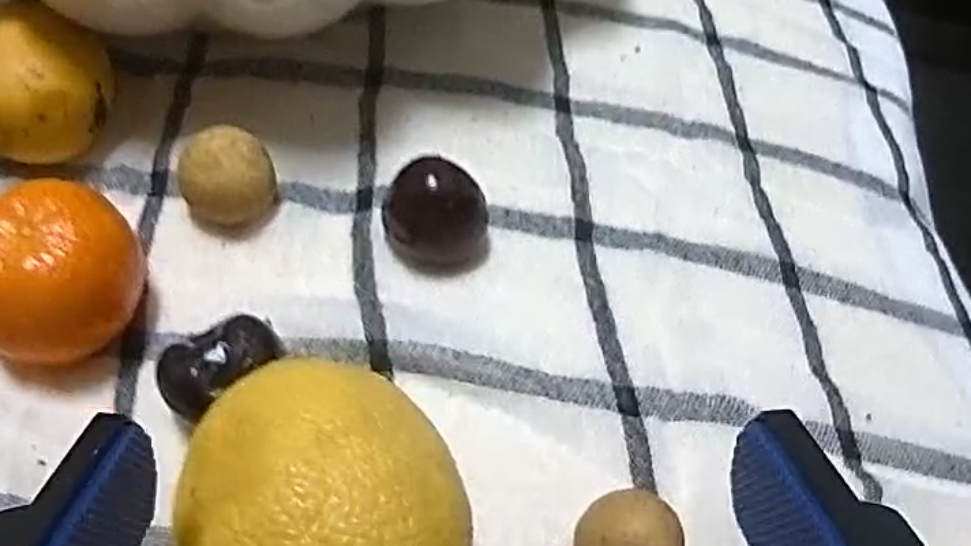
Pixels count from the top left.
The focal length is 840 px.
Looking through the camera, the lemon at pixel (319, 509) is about 126 mm away.
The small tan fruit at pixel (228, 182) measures 26 mm across.
